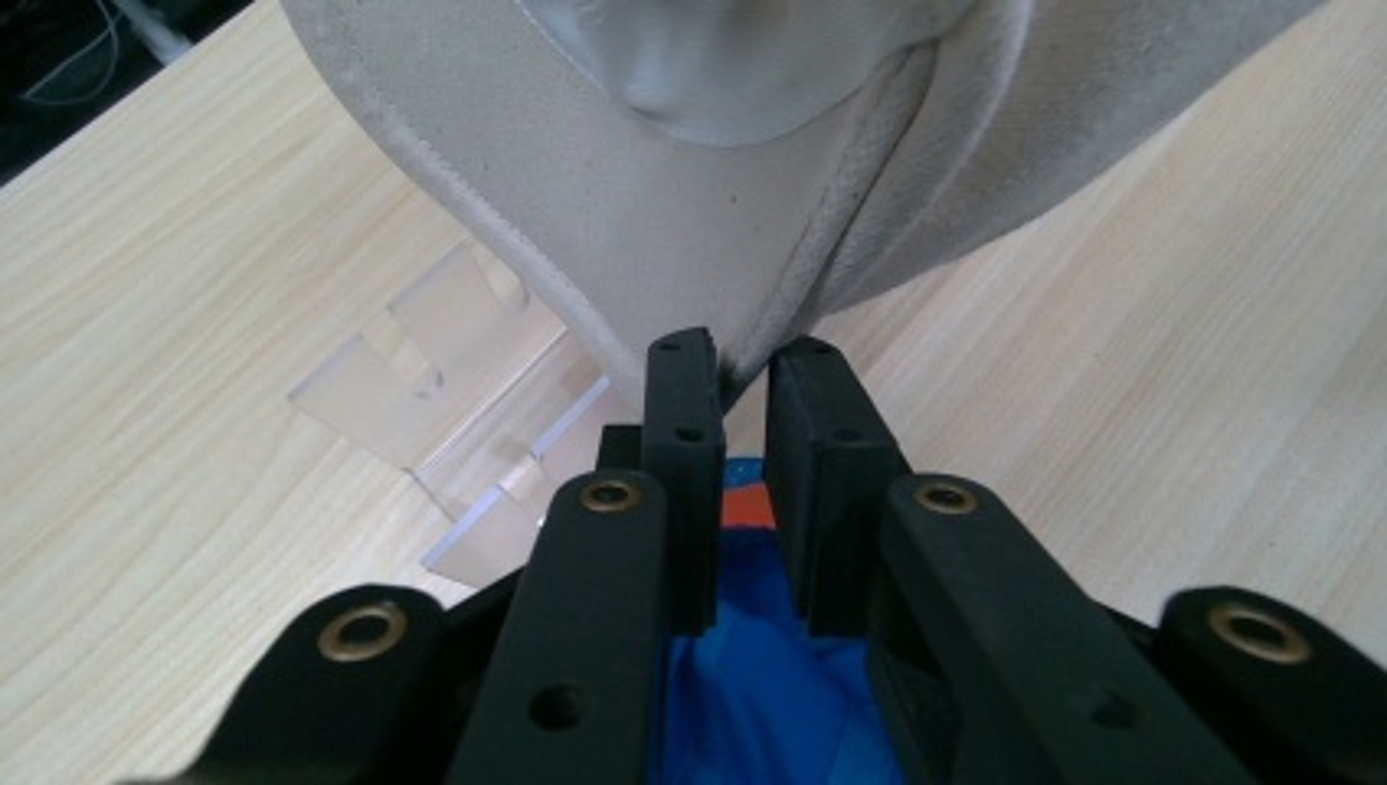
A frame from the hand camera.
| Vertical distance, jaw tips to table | 12.1cm |
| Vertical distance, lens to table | 22.4cm |
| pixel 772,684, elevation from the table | 3.4cm |
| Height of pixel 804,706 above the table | 3.4cm |
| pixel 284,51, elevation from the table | 0.0cm |
